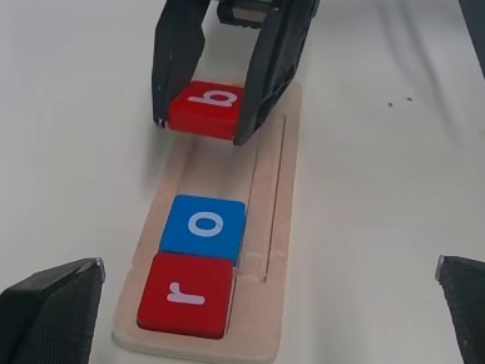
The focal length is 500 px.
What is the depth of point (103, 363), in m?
0.17
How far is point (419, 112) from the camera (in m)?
0.26
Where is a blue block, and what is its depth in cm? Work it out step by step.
Position in the image: (204, 226)
Edge pixels: (167, 220), (241, 233)
Apparent span = √((241 - 167)² + (233 - 220)²) = 75 px
Physical span ≈ 3.0 cm
Depth = focal length · physical span / apparent span = 500 · 3.0 / 75 = 20.0 cm
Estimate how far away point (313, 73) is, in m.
0.29
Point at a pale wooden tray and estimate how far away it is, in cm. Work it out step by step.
Position in the image: (252, 173)
Edge pixels: (150, 212), (289, 227)
Apparent span = √((289 - 150)² + (227 - 212)²) = 140 px
Physical span ≈ 5.9 cm
Depth = focal length · physical span / apparent span = 500 · 5.9 / 140 = 21.1 cm
